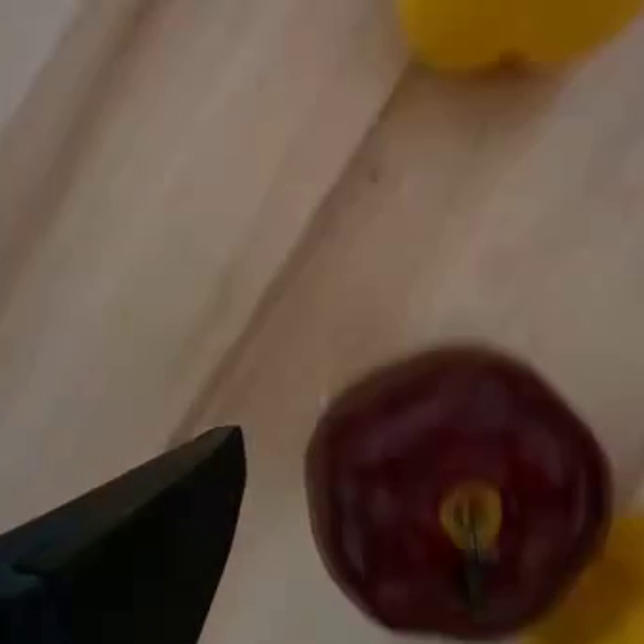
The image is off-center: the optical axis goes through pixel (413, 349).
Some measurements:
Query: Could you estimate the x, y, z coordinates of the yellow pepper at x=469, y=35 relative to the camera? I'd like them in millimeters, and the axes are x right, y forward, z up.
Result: [15, 161, 82]
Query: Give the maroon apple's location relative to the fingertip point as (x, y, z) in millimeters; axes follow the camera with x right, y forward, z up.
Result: [0, 36, -2]
